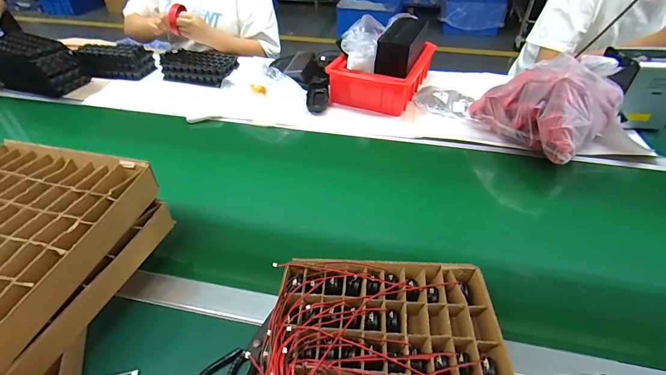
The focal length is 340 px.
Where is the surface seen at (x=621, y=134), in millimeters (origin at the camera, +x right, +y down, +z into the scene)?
(587, -108, 696)

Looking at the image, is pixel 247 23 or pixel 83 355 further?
pixel 247 23

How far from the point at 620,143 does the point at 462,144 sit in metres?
0.305

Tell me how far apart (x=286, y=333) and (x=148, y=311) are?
0.666 feet

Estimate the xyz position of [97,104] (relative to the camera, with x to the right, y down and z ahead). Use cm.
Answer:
(-60.3, -21.3, 87.9)

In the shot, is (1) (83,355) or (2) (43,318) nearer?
(2) (43,318)

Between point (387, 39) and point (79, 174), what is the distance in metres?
0.655

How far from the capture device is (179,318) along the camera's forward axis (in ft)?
1.478

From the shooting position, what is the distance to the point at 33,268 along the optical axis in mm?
339

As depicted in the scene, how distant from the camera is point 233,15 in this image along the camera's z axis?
3.840 ft

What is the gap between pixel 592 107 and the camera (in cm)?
61.0

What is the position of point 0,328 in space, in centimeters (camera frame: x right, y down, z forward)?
(-28.4, 12.0, 29.2)

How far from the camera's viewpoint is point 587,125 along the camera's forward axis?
23.62 inches

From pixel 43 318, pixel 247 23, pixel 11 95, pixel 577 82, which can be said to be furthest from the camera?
pixel 247 23

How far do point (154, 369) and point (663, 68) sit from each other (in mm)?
1005

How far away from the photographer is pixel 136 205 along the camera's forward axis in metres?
0.430

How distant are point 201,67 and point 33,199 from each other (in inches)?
24.39

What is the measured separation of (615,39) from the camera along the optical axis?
978 millimetres

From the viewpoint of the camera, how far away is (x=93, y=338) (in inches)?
16.26

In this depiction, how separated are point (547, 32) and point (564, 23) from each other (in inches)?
1.76

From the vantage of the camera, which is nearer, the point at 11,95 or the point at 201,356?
the point at 201,356

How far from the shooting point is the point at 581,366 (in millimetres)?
457

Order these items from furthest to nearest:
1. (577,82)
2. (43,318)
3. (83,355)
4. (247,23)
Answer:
(247,23) → (577,82) → (83,355) → (43,318)
